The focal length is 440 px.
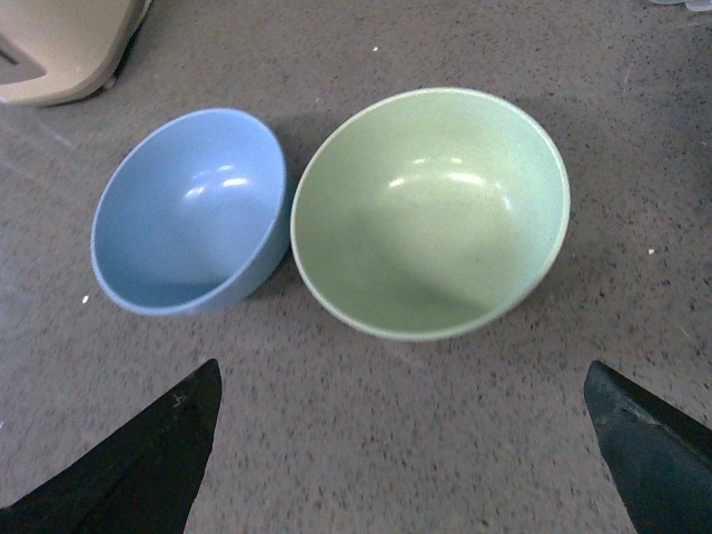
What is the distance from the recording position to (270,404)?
0.860 ft

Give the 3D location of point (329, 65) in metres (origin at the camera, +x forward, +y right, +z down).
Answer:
(0.341, -0.021, -0.160)

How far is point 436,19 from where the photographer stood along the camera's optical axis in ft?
1.062

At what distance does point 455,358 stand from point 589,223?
0.343 ft

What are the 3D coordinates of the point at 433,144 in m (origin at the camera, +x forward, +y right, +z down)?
(0.256, 0.044, -0.074)

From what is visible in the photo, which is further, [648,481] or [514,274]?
[514,274]

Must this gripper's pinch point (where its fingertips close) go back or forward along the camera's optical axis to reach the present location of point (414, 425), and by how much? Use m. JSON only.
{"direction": "forward", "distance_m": 0.133}

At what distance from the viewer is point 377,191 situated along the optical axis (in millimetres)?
268

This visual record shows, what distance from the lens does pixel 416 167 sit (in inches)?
10.47

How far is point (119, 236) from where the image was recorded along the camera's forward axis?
0.286m

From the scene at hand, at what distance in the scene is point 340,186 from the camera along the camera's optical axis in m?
0.254

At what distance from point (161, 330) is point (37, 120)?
0.971ft

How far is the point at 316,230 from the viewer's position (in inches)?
9.44

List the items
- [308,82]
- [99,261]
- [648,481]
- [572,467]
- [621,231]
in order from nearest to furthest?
[648,481] → [572,467] → [621,231] → [99,261] → [308,82]

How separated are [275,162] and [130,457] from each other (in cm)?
22.1

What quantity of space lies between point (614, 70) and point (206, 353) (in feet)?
1.017

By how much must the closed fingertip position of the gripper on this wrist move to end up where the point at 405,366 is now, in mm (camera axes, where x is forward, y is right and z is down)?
(145, 19, 30)

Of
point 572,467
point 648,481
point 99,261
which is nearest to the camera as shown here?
point 648,481

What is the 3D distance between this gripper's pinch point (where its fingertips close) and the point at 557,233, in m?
0.123

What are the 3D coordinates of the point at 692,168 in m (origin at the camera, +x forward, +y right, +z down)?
(0.234, 0.180, -0.055)

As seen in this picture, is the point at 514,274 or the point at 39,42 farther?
the point at 39,42

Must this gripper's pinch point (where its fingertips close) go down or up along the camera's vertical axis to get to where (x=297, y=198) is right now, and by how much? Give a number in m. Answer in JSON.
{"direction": "up", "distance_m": 0.061}

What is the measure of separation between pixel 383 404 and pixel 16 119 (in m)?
0.474

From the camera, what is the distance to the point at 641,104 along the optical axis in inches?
10.04

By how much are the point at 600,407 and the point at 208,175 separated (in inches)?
11.30

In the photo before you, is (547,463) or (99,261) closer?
(547,463)

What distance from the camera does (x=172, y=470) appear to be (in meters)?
0.078
